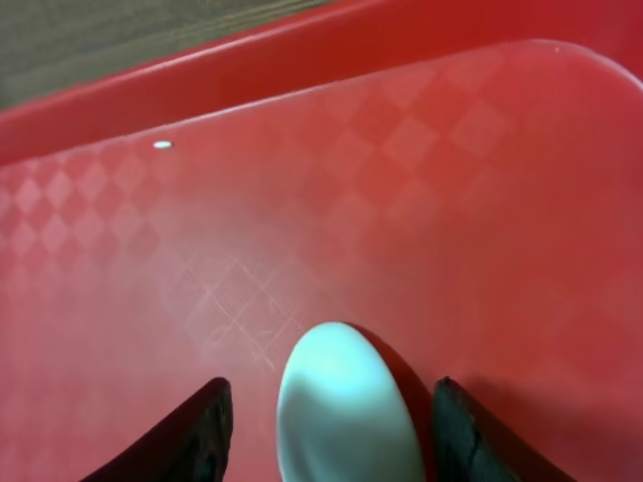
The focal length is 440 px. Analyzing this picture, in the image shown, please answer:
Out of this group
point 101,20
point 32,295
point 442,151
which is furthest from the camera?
point 101,20

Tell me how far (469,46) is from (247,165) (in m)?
0.070

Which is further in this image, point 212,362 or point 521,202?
point 212,362

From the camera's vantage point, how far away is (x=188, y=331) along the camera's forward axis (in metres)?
0.129

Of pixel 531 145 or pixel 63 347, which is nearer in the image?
pixel 531 145

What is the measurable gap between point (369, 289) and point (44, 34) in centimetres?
18.8

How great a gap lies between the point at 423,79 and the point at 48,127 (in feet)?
0.444

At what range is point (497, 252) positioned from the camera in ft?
0.327

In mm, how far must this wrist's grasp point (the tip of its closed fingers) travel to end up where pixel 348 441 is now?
10

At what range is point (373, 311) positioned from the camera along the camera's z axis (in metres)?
0.108

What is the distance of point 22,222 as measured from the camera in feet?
0.554

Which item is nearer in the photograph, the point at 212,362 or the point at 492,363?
the point at 492,363

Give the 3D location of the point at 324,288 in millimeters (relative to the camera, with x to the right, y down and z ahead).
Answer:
(1, 12, 114)

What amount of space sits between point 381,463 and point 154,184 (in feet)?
0.357

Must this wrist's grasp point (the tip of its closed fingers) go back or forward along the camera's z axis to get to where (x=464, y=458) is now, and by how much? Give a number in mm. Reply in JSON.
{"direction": "back", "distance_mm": 20}

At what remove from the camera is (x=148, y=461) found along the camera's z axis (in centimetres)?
6.0

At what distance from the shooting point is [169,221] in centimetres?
14.0

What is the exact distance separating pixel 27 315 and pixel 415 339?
138mm

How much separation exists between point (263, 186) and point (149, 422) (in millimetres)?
76

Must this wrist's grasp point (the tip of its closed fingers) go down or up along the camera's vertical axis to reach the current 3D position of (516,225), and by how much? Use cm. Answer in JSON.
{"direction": "up", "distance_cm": 3.8}

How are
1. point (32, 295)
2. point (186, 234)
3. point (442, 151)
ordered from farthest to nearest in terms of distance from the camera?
point (32, 295) > point (186, 234) > point (442, 151)

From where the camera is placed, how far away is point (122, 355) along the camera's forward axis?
13.6 cm

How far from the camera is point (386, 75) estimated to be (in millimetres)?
120

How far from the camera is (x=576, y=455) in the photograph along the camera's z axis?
0.282 ft

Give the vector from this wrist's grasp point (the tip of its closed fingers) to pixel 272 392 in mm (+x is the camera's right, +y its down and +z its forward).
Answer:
(-15, 5, 20)

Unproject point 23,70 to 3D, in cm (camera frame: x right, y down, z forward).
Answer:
(-13.1, -7.5, 19.3)

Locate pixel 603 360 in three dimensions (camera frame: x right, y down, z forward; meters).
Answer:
(0.058, 0.025, 0.088)
